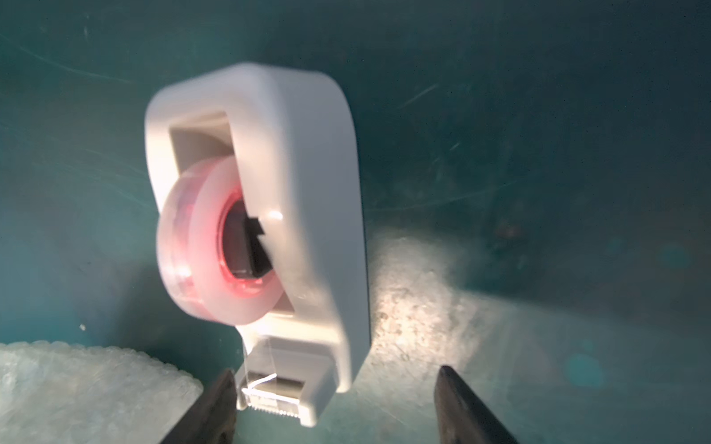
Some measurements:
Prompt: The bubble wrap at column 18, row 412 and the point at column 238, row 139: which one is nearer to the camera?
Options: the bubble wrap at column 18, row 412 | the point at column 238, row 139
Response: the point at column 238, row 139

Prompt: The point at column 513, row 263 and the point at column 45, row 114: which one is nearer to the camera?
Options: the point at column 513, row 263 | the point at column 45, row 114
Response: the point at column 513, row 263

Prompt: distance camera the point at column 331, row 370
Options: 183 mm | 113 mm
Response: 113 mm

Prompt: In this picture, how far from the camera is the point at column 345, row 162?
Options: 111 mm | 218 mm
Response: 111 mm

